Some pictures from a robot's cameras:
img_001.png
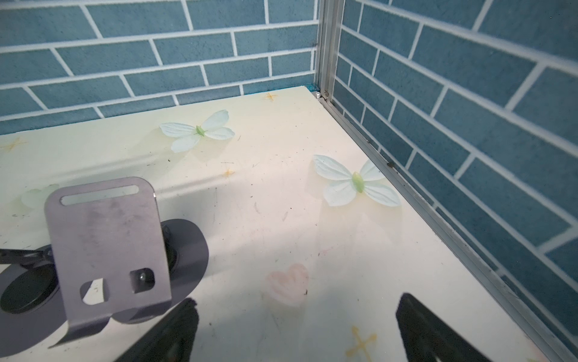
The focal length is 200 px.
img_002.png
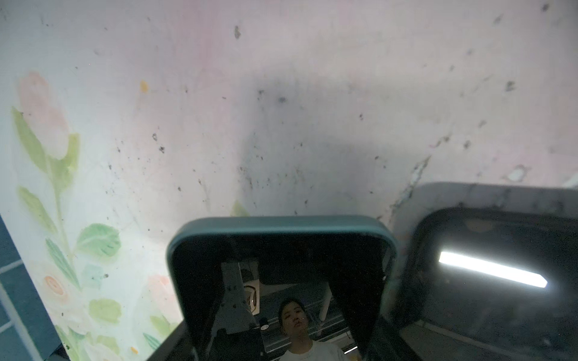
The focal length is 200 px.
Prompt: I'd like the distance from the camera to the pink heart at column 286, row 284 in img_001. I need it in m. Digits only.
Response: 0.174

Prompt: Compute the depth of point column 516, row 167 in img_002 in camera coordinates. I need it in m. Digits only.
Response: 0.062

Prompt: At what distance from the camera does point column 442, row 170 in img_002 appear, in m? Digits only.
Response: 0.068

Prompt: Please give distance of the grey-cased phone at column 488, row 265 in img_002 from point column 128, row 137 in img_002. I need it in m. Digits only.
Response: 0.160

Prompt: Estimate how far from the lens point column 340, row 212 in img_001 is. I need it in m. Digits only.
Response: 0.222

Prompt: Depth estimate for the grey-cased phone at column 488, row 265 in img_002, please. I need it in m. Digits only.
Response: 0.065

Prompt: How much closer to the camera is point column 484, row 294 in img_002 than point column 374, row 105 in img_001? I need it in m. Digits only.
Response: 0.276

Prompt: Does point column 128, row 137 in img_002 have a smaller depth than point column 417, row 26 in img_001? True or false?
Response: True.

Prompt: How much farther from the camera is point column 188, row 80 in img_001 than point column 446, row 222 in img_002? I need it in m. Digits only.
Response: 0.307

